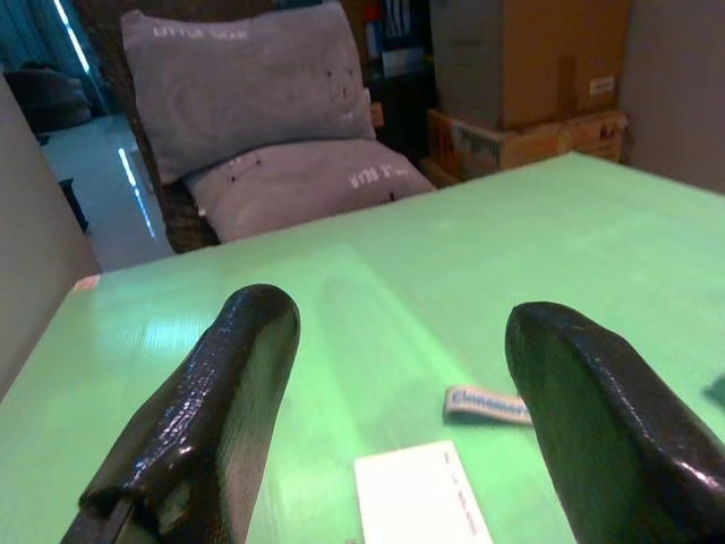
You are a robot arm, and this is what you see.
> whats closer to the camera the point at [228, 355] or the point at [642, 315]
The point at [228, 355]
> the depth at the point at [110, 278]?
Around 48.4 cm
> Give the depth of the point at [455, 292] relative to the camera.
Around 36.5 cm
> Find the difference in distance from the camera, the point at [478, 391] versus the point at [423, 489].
Around 4.2 cm
